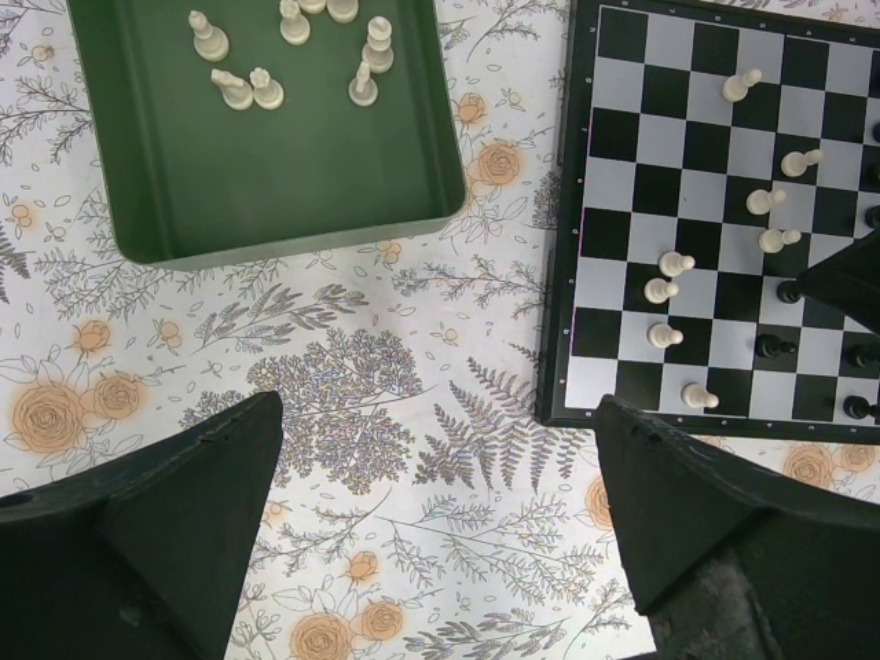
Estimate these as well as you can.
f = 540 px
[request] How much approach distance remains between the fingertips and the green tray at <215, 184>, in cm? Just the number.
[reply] 19.9
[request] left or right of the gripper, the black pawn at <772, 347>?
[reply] right
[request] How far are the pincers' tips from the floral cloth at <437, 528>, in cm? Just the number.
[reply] 23.1
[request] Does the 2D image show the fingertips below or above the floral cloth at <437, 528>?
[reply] above
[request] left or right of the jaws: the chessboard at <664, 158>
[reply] right
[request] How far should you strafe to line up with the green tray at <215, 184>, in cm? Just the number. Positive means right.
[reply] -13.8
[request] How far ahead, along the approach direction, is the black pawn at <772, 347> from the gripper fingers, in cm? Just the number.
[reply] 14.4
